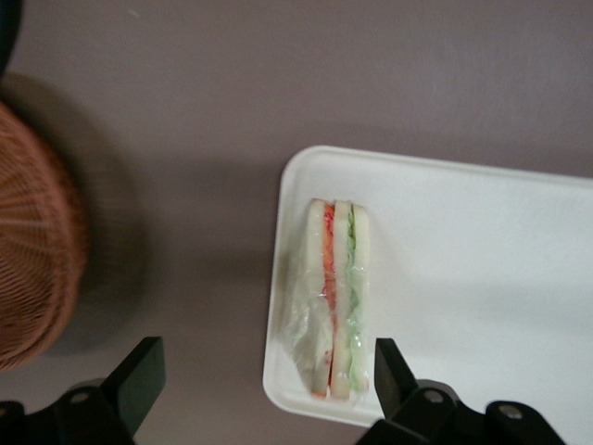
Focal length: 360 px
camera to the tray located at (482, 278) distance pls about 307 mm
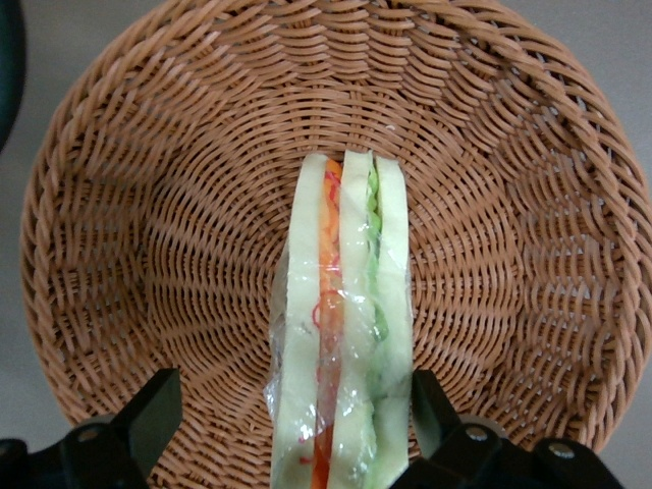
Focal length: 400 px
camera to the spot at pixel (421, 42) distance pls about 168 mm
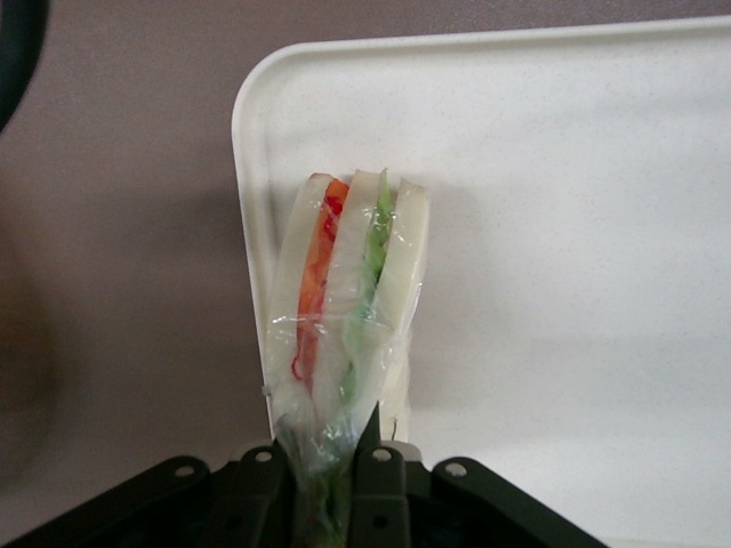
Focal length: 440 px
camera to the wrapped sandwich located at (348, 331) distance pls about 139 mm
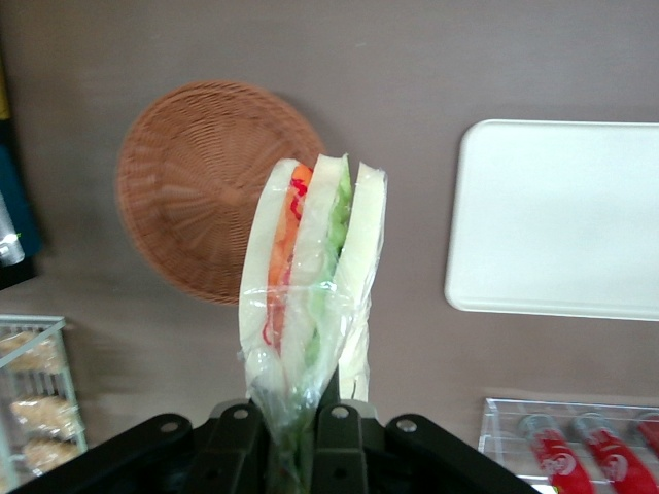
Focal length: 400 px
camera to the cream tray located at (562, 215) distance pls about 534 mm
